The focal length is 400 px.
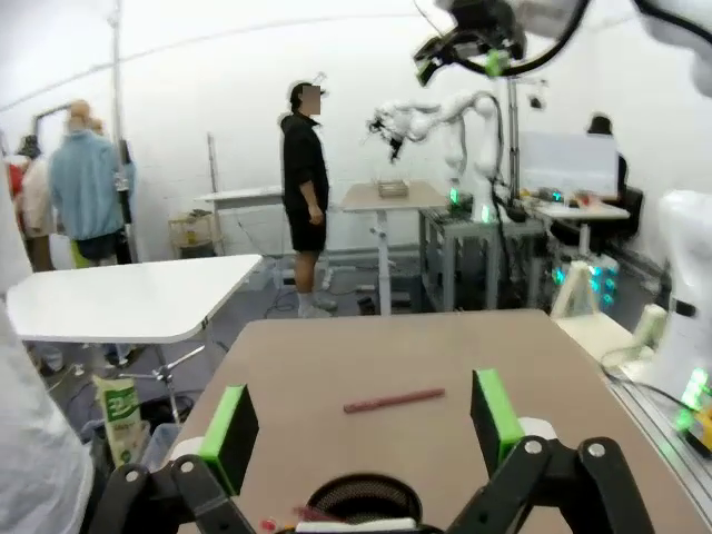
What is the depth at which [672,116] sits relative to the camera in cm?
252.5

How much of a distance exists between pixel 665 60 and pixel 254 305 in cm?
423.7

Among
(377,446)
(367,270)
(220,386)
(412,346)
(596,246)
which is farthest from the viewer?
(367,270)

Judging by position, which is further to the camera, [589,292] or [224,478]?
[589,292]

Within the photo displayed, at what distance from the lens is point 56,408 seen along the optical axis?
0.49 metres

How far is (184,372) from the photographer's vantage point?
2.34m

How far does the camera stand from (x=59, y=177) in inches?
77.71

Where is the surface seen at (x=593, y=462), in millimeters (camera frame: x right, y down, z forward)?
(59, 47, 82)

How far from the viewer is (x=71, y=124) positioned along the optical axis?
1950 mm

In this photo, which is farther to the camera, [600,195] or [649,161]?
[649,161]

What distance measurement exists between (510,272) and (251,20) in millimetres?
3450

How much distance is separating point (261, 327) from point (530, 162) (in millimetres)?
2101

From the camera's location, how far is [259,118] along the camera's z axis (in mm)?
3795

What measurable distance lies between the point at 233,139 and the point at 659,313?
3.98m

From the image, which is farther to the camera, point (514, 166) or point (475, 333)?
point (514, 166)

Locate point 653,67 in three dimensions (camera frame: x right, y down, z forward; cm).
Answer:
(272.6, -191.7, 261.8)

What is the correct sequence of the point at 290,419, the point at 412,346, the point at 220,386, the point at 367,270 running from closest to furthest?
1. the point at 290,419
2. the point at 220,386
3. the point at 412,346
4. the point at 367,270

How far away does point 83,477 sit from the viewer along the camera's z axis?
0.48 meters

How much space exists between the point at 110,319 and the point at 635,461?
1.03 meters

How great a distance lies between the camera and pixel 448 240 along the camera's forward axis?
7.197 feet

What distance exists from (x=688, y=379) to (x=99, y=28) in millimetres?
5658

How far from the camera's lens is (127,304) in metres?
0.92

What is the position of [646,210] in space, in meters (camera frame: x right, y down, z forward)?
(2.734, -0.614, 3.081)
